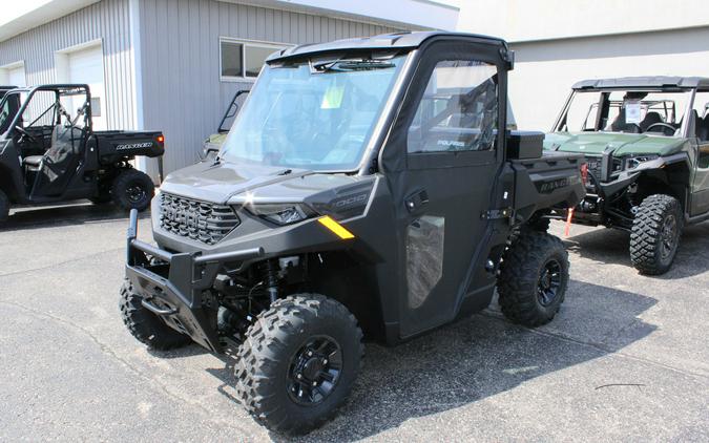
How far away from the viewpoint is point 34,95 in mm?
8547

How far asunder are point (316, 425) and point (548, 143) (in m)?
5.14

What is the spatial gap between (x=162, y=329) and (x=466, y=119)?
246cm

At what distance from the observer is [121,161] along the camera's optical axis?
30.6ft

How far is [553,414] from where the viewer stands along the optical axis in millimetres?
3320

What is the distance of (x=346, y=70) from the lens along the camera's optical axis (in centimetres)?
349

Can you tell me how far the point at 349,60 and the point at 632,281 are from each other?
13.4ft

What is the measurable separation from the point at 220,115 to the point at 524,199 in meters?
9.25

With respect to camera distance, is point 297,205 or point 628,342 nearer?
point 297,205

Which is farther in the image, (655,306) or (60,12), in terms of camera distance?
(60,12)

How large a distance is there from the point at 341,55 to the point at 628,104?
5.23m

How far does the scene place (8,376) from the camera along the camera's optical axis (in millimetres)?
3668

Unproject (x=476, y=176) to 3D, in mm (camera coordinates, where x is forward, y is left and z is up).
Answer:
(3736, -777, 285)

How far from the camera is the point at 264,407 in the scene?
2.83m

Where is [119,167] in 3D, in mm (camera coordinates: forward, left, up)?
(9453, 3798, 873)

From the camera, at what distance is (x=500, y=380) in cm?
373

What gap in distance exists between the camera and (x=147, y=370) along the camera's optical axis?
3787 millimetres

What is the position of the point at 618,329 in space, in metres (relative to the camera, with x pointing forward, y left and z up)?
(4.66, -2.10, -0.86)

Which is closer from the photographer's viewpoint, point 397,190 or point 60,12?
point 397,190

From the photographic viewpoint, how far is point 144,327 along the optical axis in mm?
3871

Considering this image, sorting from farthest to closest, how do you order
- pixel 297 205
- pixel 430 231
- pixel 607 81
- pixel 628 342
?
pixel 607 81 > pixel 628 342 > pixel 430 231 > pixel 297 205

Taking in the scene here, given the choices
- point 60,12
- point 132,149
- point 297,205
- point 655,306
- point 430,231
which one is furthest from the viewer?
point 60,12

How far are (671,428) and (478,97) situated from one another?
2.23 meters
